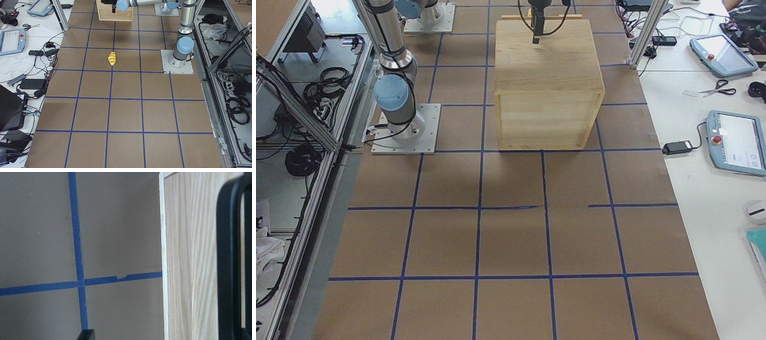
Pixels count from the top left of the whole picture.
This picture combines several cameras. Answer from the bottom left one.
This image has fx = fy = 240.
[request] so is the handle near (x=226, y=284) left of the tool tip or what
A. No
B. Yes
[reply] A
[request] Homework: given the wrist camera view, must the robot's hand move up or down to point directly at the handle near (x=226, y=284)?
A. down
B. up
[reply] B
